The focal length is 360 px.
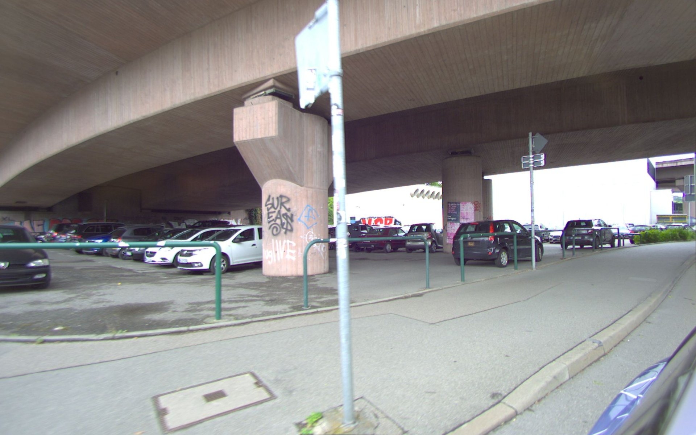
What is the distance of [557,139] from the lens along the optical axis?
57.1ft

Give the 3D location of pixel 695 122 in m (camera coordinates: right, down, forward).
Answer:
(15.47, -3.83, 15.81)

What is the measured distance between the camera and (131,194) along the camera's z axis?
3947 centimetres

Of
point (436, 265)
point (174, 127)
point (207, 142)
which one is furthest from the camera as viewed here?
point (207, 142)

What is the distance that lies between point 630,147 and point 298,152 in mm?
19573

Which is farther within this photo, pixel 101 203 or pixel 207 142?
pixel 101 203

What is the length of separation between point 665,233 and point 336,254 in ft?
75.4

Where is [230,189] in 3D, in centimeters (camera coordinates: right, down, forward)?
(-882, -183, 2801)

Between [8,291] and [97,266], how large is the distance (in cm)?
663

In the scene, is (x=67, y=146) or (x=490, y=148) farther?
(x=490, y=148)

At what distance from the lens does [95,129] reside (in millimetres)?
13274

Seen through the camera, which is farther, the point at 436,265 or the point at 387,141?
the point at 387,141

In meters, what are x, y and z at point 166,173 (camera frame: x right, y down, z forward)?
(-15.56, -3.39, 31.67)

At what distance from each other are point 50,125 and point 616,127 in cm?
2502

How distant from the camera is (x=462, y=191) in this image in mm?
17663

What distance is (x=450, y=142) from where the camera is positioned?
17976 millimetres

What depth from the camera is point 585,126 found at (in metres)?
15.8

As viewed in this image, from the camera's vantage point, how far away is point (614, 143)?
18586 mm

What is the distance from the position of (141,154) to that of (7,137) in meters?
10.1

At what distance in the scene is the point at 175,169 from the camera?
3035 cm

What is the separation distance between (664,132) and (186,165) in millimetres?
30065

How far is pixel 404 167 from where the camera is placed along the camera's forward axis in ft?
73.8

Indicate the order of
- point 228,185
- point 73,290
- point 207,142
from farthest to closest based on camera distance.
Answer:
point 228,185 > point 207,142 > point 73,290
